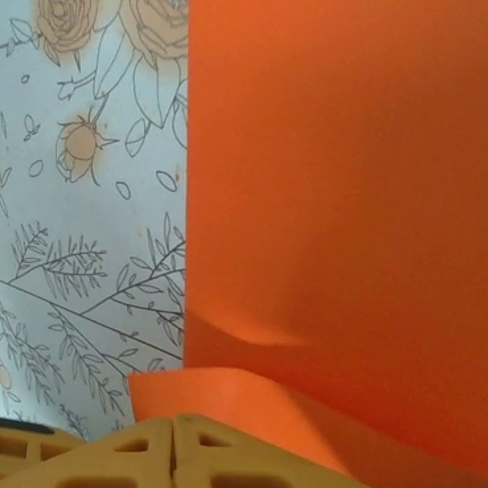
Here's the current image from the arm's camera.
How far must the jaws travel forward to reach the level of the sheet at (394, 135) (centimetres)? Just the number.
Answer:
2.2
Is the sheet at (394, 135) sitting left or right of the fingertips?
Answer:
right
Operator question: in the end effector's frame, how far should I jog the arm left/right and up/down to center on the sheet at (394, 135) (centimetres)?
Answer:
right by 3.9; up by 5.0
